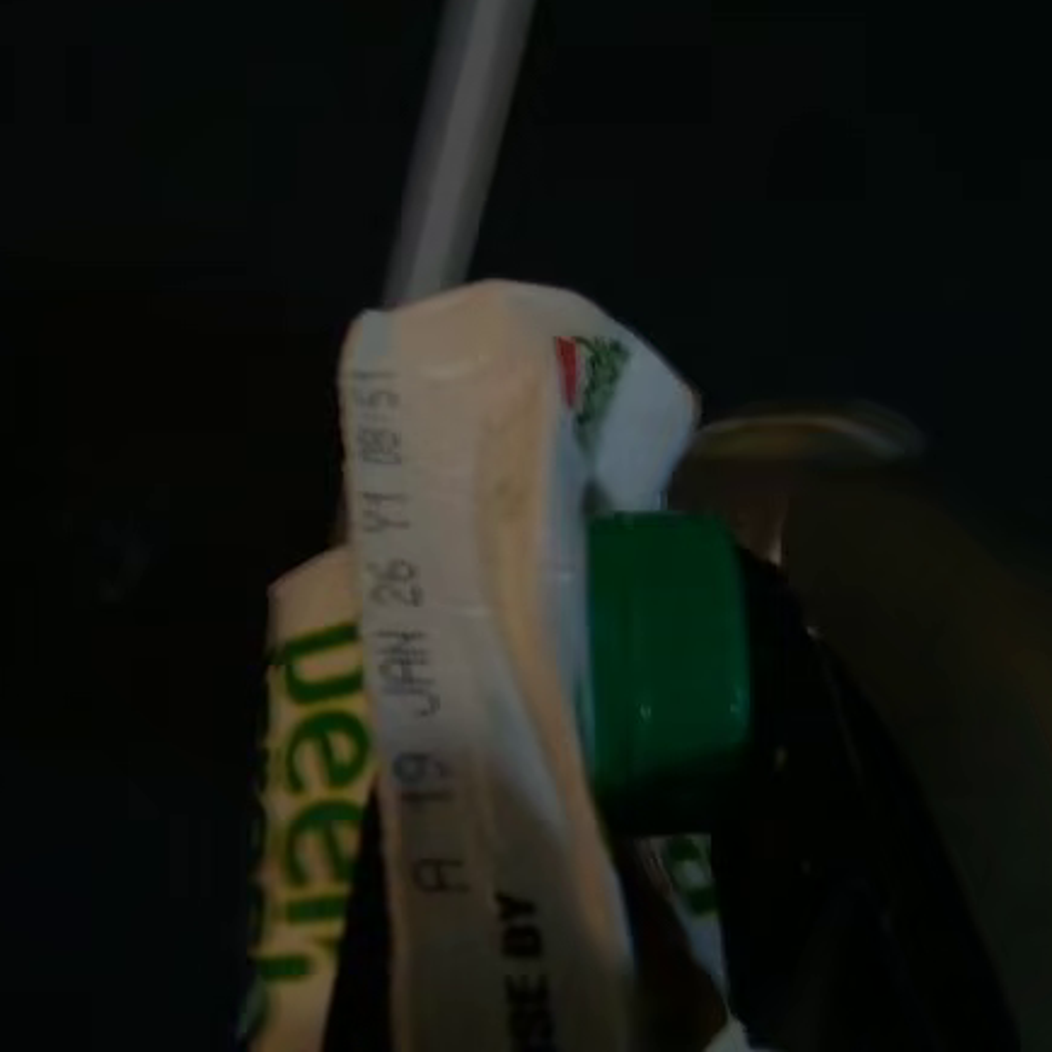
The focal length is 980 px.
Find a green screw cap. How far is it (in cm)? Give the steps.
Pixel: (668, 663)
Edges: (669, 513), (669, 835)
Size in the image = 835 − 513 = 322 px
Physical size ≈ 2.6 cm
Distance = focal length × physical size / size in the image = 980 × 2.6 / 322 = 7.9 cm
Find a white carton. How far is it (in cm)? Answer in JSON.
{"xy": [460, 617], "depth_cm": 7.5}
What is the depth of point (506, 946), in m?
0.07
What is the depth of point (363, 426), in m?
0.08
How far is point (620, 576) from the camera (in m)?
0.08
